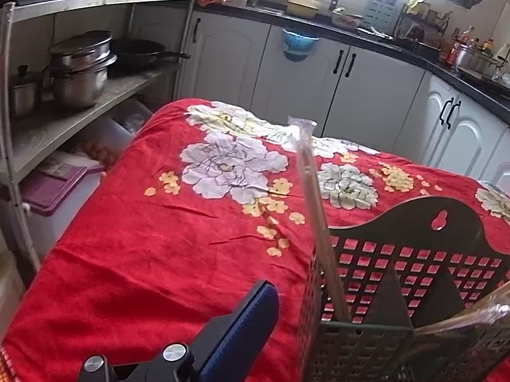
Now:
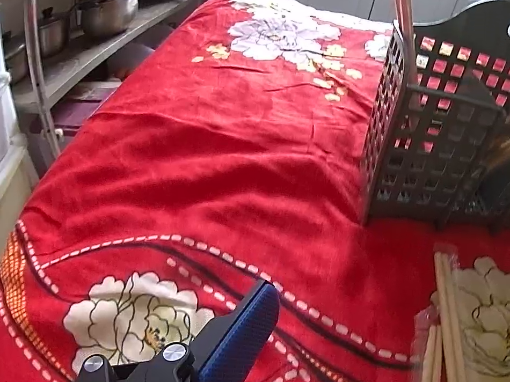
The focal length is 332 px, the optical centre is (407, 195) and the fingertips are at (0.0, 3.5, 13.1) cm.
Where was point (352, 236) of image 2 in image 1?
out of view
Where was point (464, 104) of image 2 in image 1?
[375, 329]
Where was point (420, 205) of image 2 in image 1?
out of view
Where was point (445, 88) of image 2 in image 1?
[370, 279]
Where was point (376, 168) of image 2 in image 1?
[306, 354]
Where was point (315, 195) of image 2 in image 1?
[256, 371]
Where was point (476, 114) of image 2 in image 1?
[388, 334]
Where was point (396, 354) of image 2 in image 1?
out of view
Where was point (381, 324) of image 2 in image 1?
out of view
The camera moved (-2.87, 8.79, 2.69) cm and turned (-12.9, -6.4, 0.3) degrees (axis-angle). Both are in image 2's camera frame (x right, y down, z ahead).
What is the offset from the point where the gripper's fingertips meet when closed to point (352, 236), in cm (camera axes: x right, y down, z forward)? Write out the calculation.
In image 1: out of view, so can't triangulate
Depth ~ 21.5 cm
Right of the camera = (x - centre x) * depth / focal length = (352 - 407) * 21.5 / 332 = -3.6 cm
Down from the camera = (y - centre y) * depth / focal length = (236 - 195) * 21.5 / 332 = 2.7 cm
From the fingertips = (right, down, depth) - fingertips = (-3.6, 2.7, 21.5) - (0.0, 3.5, 13.1) = (-3.6, -0.8, 8.4) cm
Between the fingers? no
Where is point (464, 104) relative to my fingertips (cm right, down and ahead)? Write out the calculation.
In image 1: (375, 329)
Lens distortion: too large to triangulate
Depth ~ 17.8 cm
Right of the camera = (x - centre x) * depth / focal length = (464 - 407) * 17.8 / 332 = 3.1 cm
Down from the camera = (y - centre y) * depth / focal length = (104 - 195) * 17.8 / 332 = -4.9 cm
From the fingertips = (right, down, depth) - fingertips = (3.1, -4.9, 17.8) - (0.0, 3.5, 13.1) = (3.1, -8.4, 4.7) cm
Between the fingers? no
